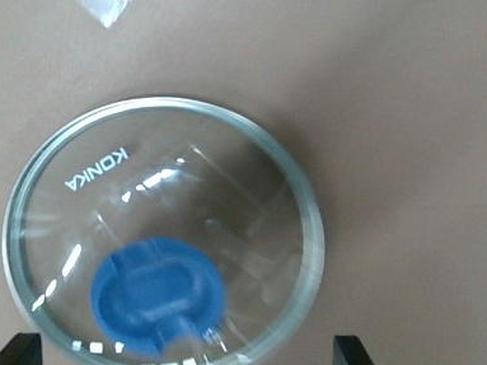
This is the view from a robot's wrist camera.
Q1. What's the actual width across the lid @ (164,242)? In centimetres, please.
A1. 17.4 cm.

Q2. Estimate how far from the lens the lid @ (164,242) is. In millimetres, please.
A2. 216 mm.

